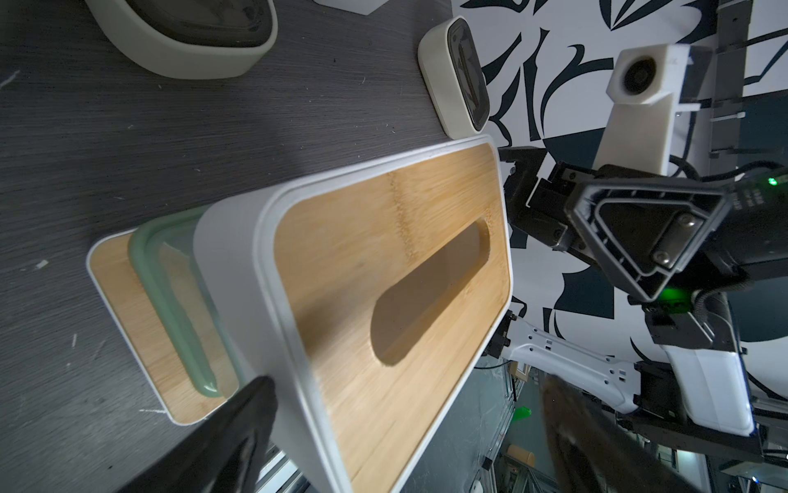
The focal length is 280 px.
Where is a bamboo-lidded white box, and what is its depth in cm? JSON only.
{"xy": [354, 262], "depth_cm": 9.7}
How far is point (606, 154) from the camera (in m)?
0.206
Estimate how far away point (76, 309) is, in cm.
21.0
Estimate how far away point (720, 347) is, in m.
0.257
